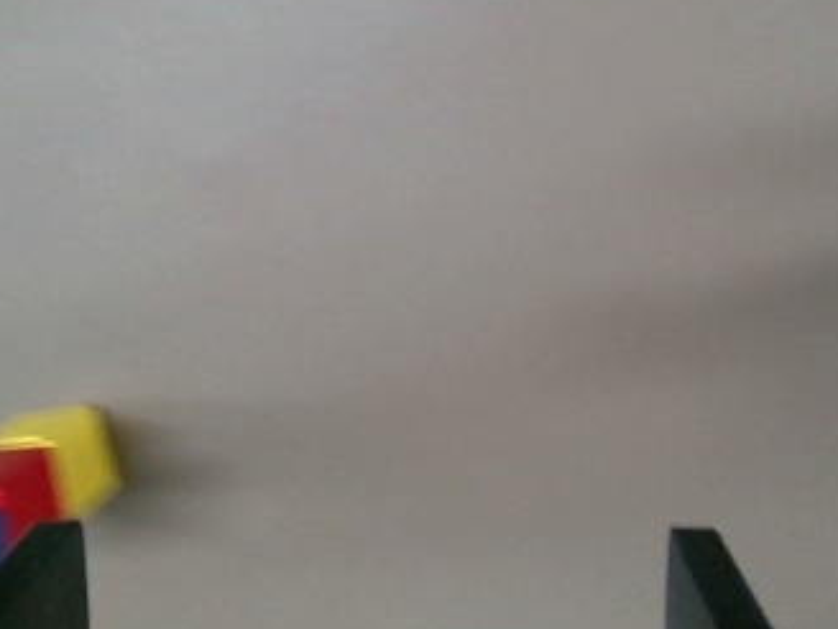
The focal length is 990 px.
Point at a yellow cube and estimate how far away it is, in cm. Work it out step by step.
Location: (75, 433)
Endpoints: (18, 416), (116, 489)
Apparent size = √((116 − 18)² + (489 − 416)²) = 122 px
True size ≈ 6.9 cm
Depth = focal length × true size / apparent size = 990 × 6.9 / 122 = 56.0 cm
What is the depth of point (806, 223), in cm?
47.7
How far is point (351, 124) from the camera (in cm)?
50.6
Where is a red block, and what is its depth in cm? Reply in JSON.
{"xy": [6, 481], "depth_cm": 48.3}
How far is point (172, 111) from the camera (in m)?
0.52
